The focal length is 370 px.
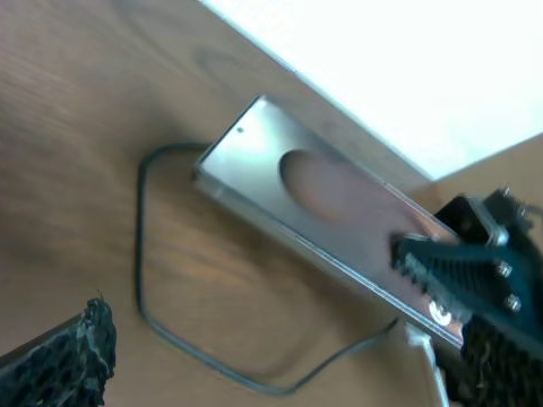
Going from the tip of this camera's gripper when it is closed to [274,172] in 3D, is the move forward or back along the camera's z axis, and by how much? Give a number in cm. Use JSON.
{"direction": "forward", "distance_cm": 6.9}

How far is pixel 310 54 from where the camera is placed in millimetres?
549

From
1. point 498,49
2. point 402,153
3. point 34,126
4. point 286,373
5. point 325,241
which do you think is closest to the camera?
point 325,241

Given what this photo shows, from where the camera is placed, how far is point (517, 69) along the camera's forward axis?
2.054 feet

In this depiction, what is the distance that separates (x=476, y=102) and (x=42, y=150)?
0.737 meters

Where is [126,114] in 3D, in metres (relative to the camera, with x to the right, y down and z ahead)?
(-0.116, -0.071, 0.303)

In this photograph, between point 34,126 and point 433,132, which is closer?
point 34,126

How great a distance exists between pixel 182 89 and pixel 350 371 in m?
0.342

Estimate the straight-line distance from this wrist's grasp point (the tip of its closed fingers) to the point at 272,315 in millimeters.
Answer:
255

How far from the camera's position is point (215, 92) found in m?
0.402

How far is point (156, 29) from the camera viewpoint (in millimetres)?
369

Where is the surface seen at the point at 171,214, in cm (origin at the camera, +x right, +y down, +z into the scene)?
(-7.9, 0.9, 29.9)

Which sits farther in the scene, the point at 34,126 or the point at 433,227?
the point at 34,126

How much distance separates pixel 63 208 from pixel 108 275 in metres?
0.050

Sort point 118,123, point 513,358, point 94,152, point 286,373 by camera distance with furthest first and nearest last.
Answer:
point 286,373 → point 118,123 → point 94,152 → point 513,358

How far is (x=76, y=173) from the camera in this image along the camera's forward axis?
253mm

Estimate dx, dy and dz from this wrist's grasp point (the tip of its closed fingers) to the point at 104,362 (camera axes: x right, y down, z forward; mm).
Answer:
(-48, 6, 0)

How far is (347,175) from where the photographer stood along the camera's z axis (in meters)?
0.187

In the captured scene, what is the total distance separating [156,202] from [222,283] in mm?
85

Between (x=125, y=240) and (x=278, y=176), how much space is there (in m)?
0.147

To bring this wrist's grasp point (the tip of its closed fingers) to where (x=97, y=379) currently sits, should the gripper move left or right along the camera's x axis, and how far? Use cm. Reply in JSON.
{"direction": "left", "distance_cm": 4.8}

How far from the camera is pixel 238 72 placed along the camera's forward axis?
0.453 m

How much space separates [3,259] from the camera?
0.676 ft

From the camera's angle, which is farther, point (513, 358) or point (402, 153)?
point (402, 153)

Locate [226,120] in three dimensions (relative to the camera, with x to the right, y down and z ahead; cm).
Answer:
(-4.7, -8.9, 39.9)

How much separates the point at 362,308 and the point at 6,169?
0.395 metres

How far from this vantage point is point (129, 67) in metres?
0.323
